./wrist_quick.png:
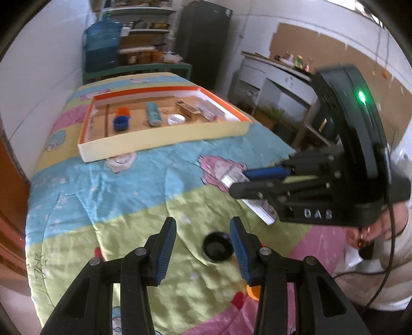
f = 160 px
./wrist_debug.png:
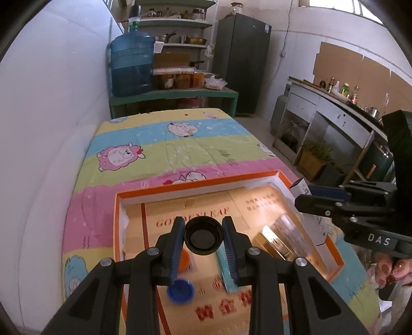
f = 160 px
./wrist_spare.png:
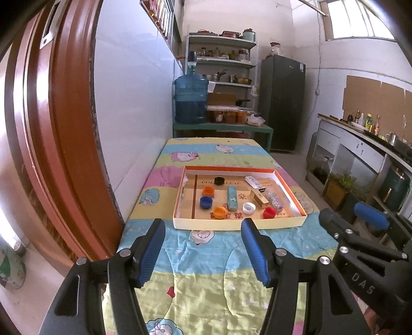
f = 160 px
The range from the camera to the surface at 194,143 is 79 centimeters.
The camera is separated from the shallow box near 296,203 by 36 centimeters.
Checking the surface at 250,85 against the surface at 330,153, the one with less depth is the surface at 330,153.
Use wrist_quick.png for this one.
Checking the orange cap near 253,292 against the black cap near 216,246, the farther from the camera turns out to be the black cap.
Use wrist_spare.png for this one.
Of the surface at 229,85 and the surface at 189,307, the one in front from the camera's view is the surface at 189,307.
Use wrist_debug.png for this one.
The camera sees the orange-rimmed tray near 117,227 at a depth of 18 centimeters.
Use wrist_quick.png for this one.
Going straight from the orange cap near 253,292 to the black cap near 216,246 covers 6 centimeters.
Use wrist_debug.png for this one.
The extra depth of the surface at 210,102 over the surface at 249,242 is 207 centimeters.
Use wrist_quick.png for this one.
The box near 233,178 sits 17 centimeters from the camera.
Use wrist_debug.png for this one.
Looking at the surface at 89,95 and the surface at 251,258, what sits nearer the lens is the surface at 251,258.
